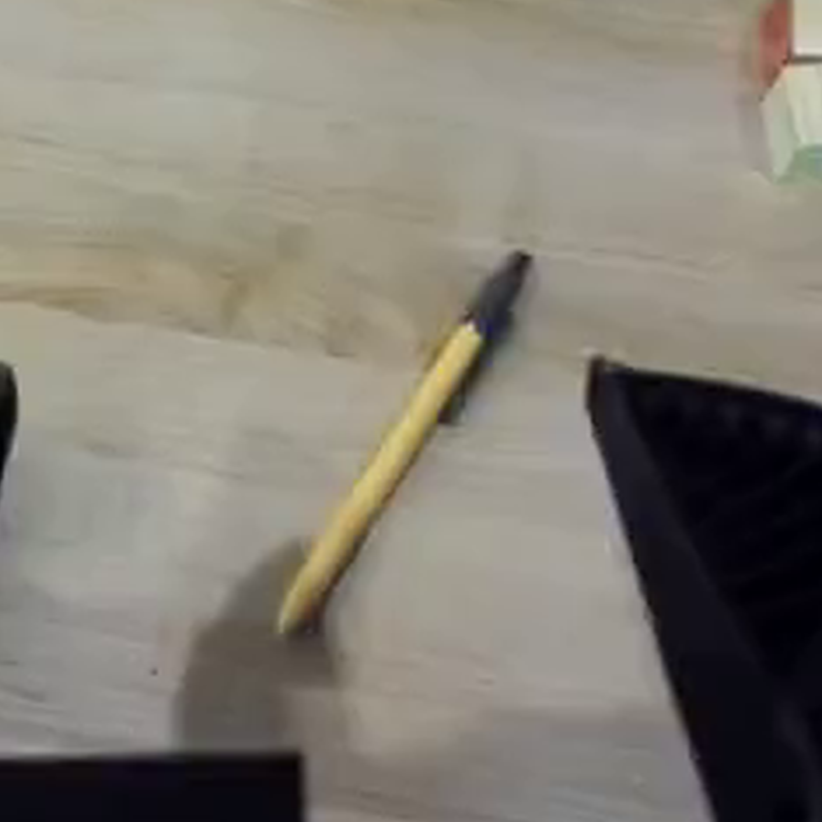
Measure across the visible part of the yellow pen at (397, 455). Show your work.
Real span ≈ 14.7 cm
Opposite edges: (284, 635), (526, 254)
Apparent span = sqrt((526 - 284)^2 + (635 - 254)^2) = 451 px
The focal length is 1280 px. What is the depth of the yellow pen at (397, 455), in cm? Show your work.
Distance from the camera = focal length * real span / apparent span = 1280 * 14.7 / 451 = 41.7 cm
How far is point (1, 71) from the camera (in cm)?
47.6
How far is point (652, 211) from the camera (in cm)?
44.0
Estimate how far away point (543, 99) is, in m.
0.459
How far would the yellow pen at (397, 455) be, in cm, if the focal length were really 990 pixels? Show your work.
Distance from the camera = focal length * real span / apparent span = 990 * 14.7 / 451 = 32.3 cm
